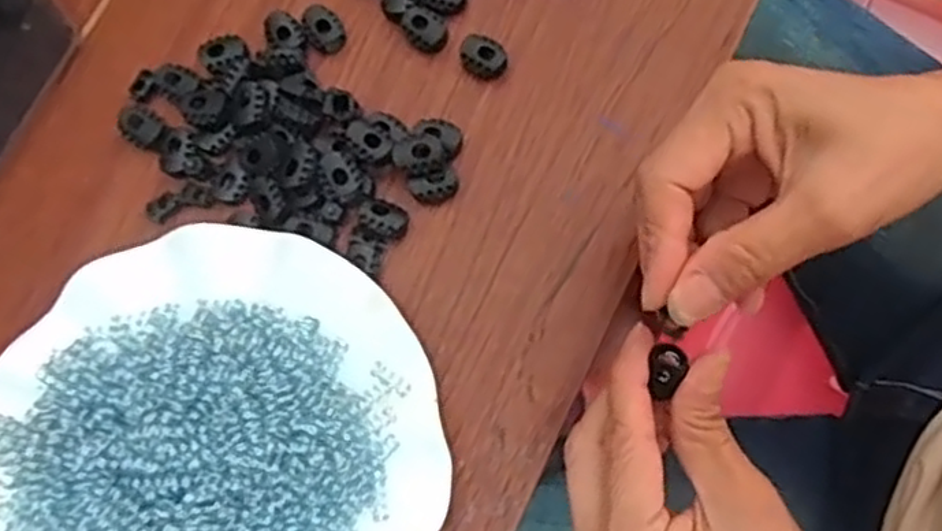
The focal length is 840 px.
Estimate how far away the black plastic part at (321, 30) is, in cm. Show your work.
Edges: (322, 5), (322, 55)
True span ≈ 2.3 cm
Span in the image = 55 - 5 = 50 px
Distance from the camera = focal length × true span / span in the image = 840 × 2.3 / 50 = 38.6 cm
